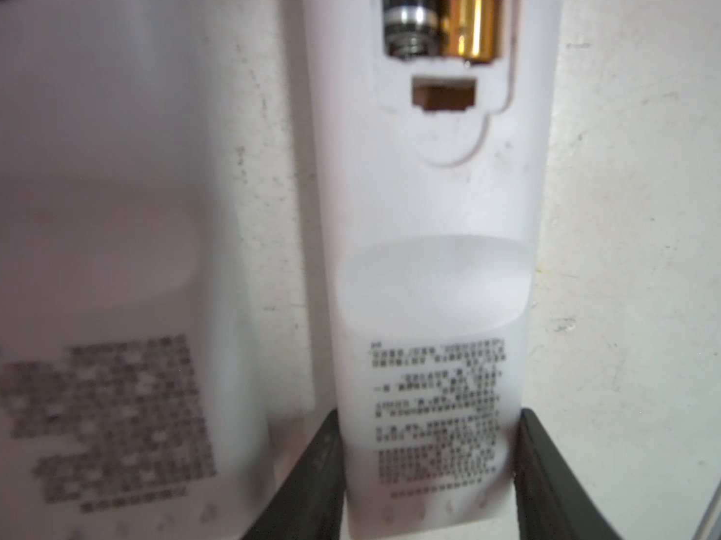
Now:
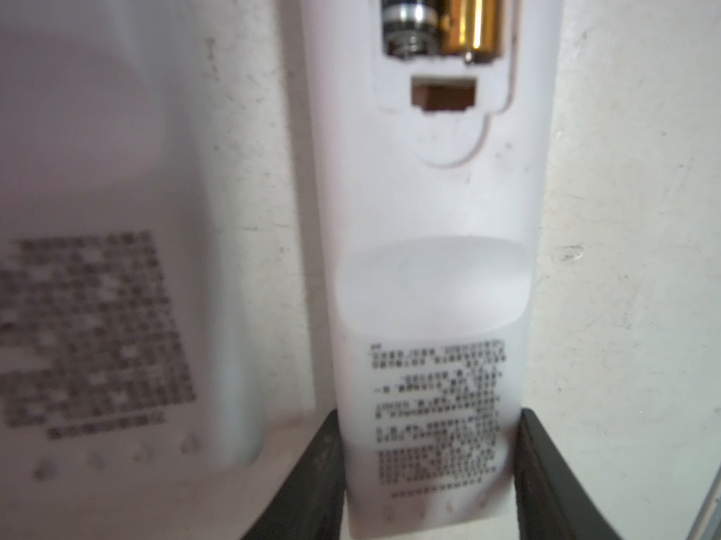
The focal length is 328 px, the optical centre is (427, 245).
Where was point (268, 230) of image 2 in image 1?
[284, 311]
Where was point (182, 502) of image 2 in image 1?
out of view
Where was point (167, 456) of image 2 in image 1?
[186, 524]
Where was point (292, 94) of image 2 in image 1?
[312, 195]
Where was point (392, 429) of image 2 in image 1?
moved
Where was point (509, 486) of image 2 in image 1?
on the gripper
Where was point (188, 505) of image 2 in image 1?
out of view
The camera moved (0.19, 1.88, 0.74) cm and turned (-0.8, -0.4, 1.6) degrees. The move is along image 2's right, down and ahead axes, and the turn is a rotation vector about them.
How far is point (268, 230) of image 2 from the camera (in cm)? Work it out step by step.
Match in image 1: (284, 311)
Lens distortion: small
Corrected for the turn = (284, 311) rotated by (0.8, 0.4, -1.6) degrees = (289, 310)
Parallax in y = 310 - 230 = 80 px
Pixels from centre = 310 - 245 = 65 px
Depth = (focal length · move down - pixels from centre · move ahead) / parallax = (328 · 1.88 - 65 · 0.74) / 80 = (616.64 - 48.1) / 80 = 568.54 / 80 = 7.1 cm
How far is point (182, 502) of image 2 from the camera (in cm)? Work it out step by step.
Match in image 1: out of view, so can't triangulate
Depth by eye ≈ 9.3 cm
